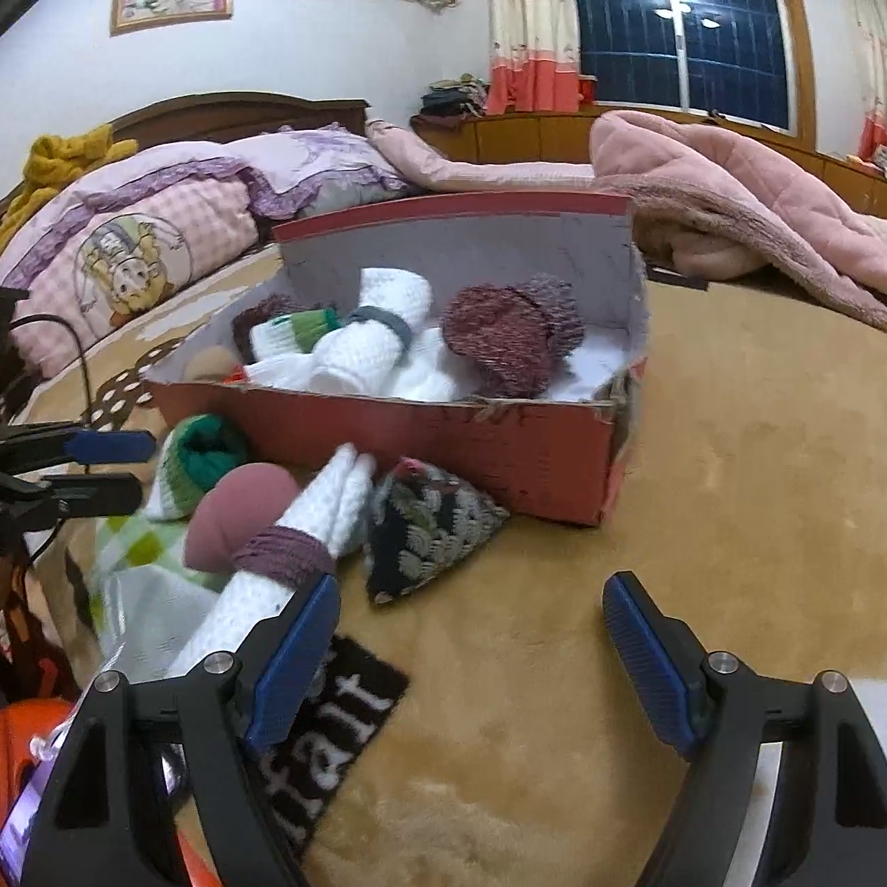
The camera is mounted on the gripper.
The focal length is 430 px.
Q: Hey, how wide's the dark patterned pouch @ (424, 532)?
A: Approximately 1.7 inches.
